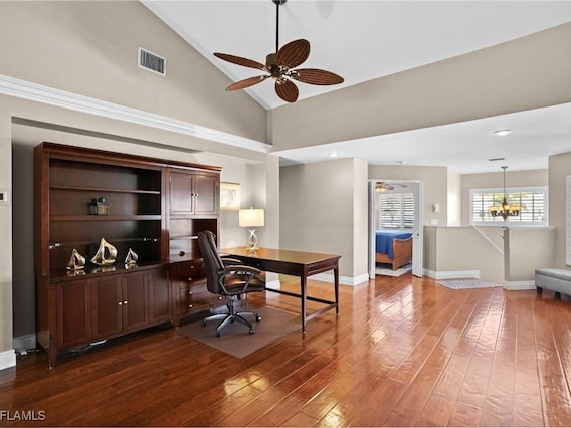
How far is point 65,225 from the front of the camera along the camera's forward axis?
3.50 m

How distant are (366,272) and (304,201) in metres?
1.96

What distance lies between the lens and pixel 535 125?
376cm

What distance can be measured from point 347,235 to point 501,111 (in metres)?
3.30

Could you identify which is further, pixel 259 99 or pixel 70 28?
pixel 259 99

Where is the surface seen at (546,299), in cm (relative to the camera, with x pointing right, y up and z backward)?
(415, -137, -484)

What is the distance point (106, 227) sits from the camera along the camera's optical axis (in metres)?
3.85

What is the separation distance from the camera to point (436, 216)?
7159 mm

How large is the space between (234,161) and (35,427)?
13.4 feet

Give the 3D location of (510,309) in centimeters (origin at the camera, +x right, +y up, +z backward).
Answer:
(321, -137, -436)

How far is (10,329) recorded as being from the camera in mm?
2943

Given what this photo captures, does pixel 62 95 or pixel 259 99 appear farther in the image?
pixel 259 99

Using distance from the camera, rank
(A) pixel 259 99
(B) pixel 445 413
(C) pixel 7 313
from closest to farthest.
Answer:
(B) pixel 445 413 → (C) pixel 7 313 → (A) pixel 259 99

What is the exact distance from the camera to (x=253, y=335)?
3550 millimetres

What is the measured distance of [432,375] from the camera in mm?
2618

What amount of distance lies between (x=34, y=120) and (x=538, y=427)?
4785 mm

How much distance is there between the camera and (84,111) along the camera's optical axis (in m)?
3.46

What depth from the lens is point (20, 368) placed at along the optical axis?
2.90m

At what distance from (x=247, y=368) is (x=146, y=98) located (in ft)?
10.8

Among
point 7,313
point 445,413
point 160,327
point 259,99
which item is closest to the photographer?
point 445,413

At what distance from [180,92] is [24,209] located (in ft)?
7.39

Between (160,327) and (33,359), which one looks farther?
(160,327)

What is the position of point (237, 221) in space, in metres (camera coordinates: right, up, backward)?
(-0.81, -0.13, -5.45)
